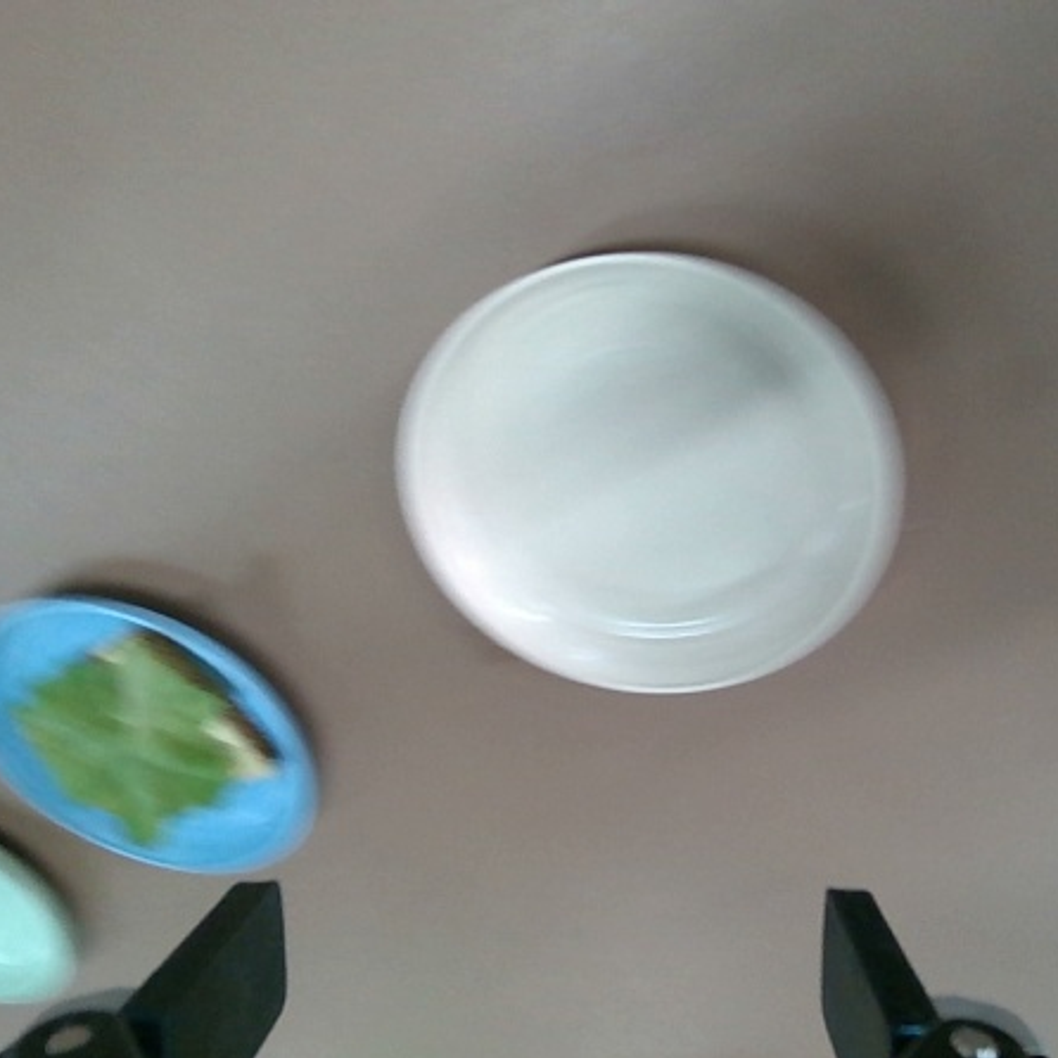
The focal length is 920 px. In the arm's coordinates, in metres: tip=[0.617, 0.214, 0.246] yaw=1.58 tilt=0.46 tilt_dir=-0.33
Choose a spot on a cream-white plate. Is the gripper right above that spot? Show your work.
Cream-white plate: at (651, 451)
Where the gripper would land: (685, 409)
Offset right in the picture ~ -0.013 m
Offset up in the picture ~ -0.021 m
Picture right, in the arm's axes = (cos(yaw), sin(yaw)) = (cos(1.58), sin(1.58)) = (-0.009, 1.000)
Picture up, in the arm's axes = (-sin(yaw), cos(yaw)) = (-1.000, -0.009)
Move = offset right * picture right + offset up * picture up = -0.013 * (-0.009, 1.000) + (-0.021) * (-1.000, -0.009) = (0.021, -0.013) m
New position = tip + move = (0.617, 0.214) + (0.021, -0.013) = (0.638, 0.201) m
Distance to move = sqrt(0.021**2 + (-0.013)**2) = 0.025 m
Lined up (within 0.02 m)? 0.025 >= 0.02, so no
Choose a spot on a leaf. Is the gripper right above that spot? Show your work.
Leaf: at (119, 724)
Where the gripper would land: (685, 409)
Offset right in the picture ~ -0.294 m
Offset up in the picture ~ -0.184 m
Picture right, in the arm's axes = (cos(yaw), sin(yaw)) = (cos(1.58), sin(1.58)) = (-0.009, 1.000)
Picture up, in the arm's axes = (-sin(yaw), cos(yaw)) = (-1.000, -0.009)
Move = offset right * picture right + offset up * picture up = -0.294 * (-0.009, 1.000) + (-0.184) * (-1.000, -0.009) = (0.187, -0.292) m
New position = tip + move = (0.617, 0.214) + (0.187, -0.292) = (0.804, -0.078) m
Distance to move = sqrt(0.187**2 + (-0.292)**2) = 0.347 m
Lined up (within 0.02 m)? 0.347 >= 0.02, so no
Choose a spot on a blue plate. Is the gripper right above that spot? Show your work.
Blue plate: at (24, 641)
Where the gripper would land: (685, 409)
Offset right in the picture ~ -0.342 m
Offset up in the picture ~ -0.142 m
Picture right, in the arm's axes = (cos(yaw), sin(yaw)) = (cos(1.58), sin(1.58)) = (-0.009, 1.000)
Picture up, in the arm's axes = (-sin(yaw), cos(yaw)) = (-1.000, -0.009)
Move = offset right * picture right + offset up * picture up = -0.342 * (-0.009, 1.000) + (-0.142) * (-1.000, -0.009) = (0.145, -0.341) m
New position = tip + move = (0.617, 0.214) + (0.145, -0.341) = (0.762, -0.127) m
Distance to move = sqrt(0.145**2 + (-0.341)**2) = 0.371 m
Lined up (within 0.02 m)? 0.371 >= 0.02, so no
